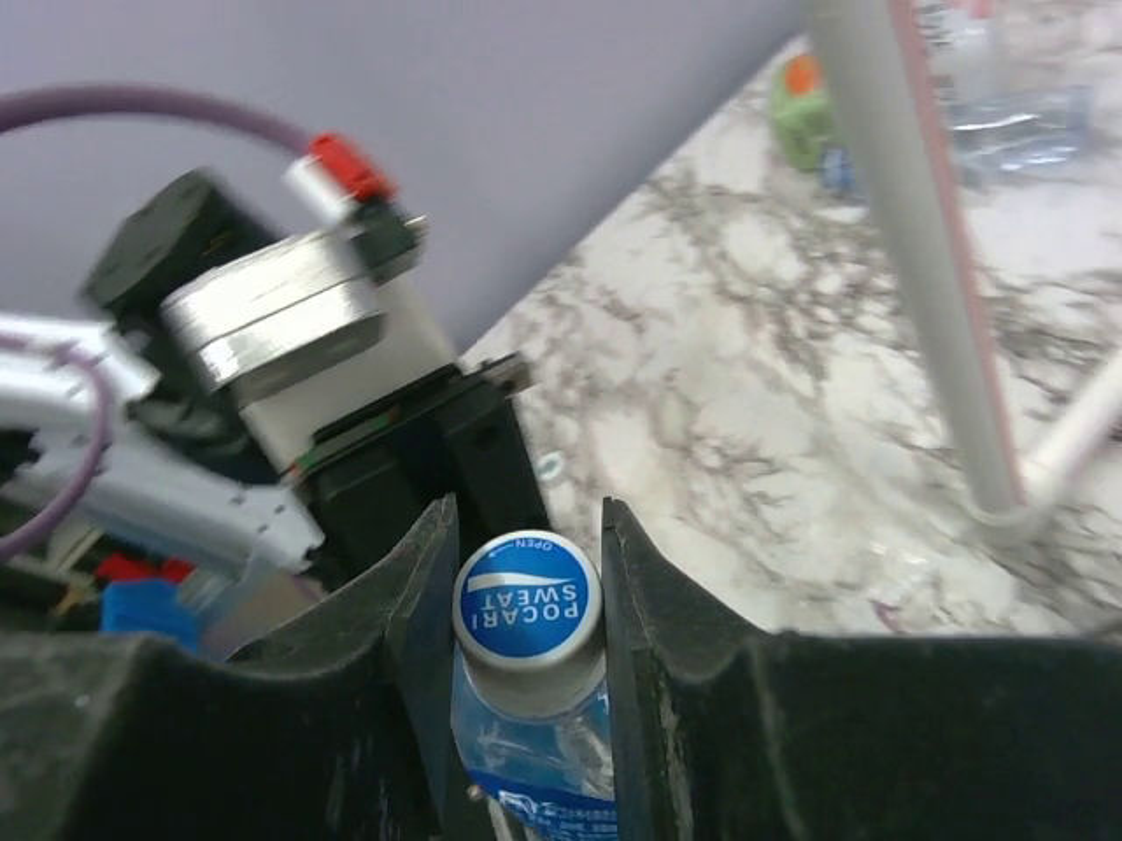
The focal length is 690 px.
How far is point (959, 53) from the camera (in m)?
0.499
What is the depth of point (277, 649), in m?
0.073
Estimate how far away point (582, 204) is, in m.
0.797
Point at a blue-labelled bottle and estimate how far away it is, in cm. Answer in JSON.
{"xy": [532, 734], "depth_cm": 14.7}
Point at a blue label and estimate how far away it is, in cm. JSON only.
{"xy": [523, 596], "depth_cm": 11.8}
